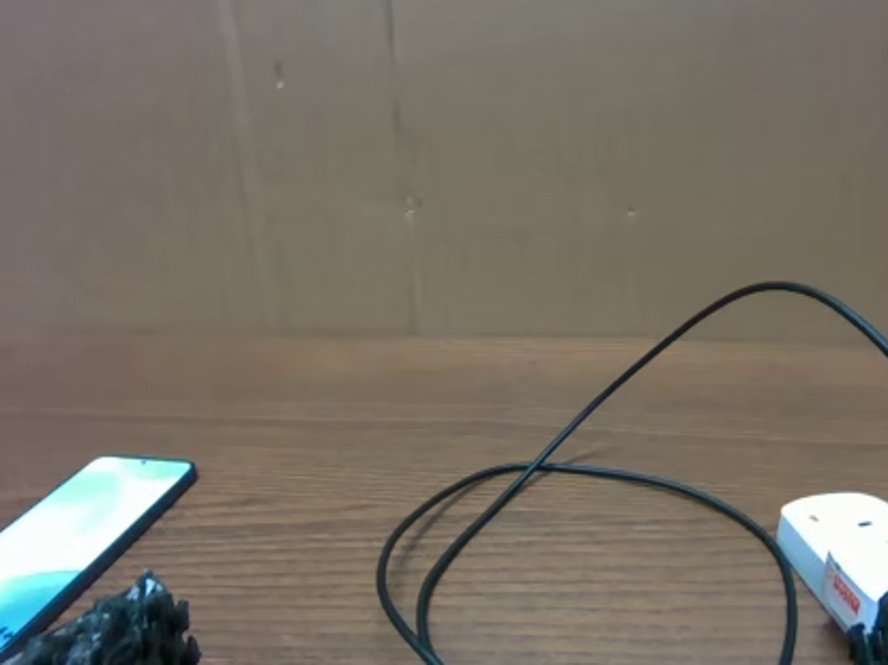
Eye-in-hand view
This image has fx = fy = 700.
Operator: distance camera the phone
Roughly is fine. Say it as you would aloud.
Robot: Three hundred forty-eight millimetres.
Operator: gripper has to go left to reach the phone? (yes/no)
Robot: Yes.
